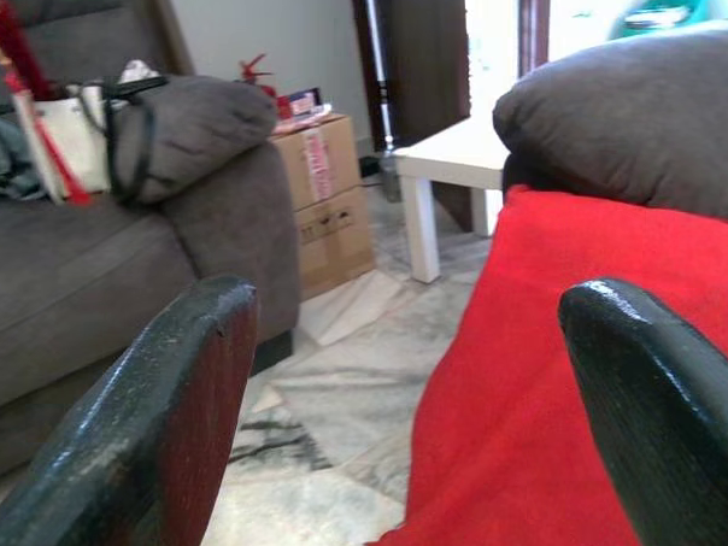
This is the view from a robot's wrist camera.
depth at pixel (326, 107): 1162 mm
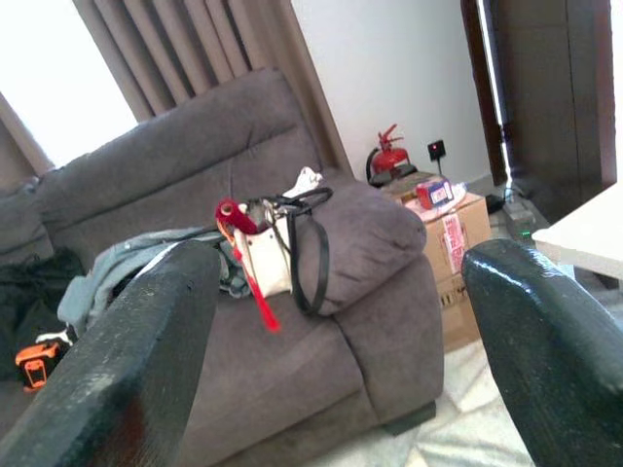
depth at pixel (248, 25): 1347 mm
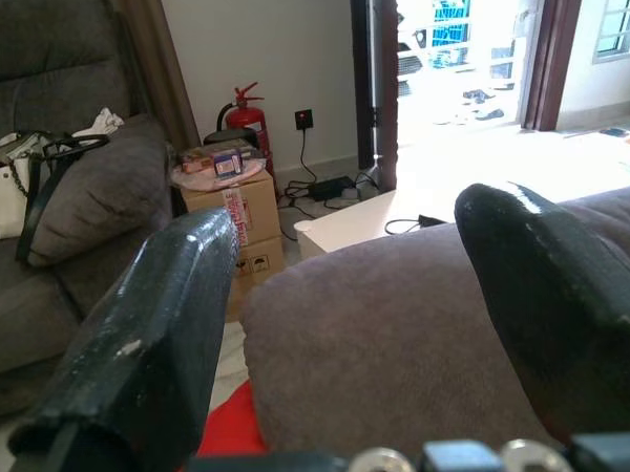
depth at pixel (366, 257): 469 mm
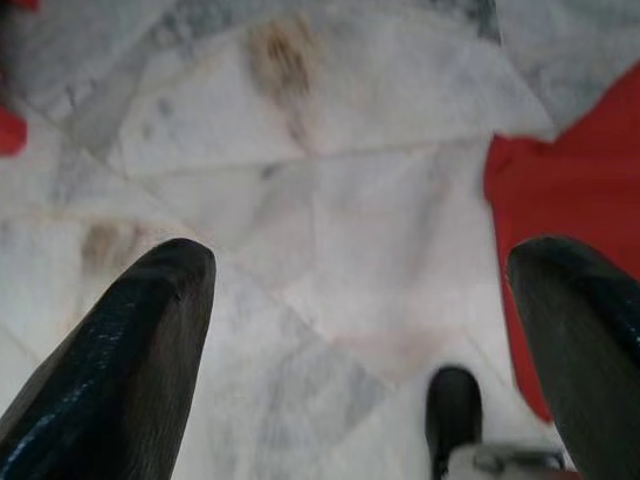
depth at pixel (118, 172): 806 mm
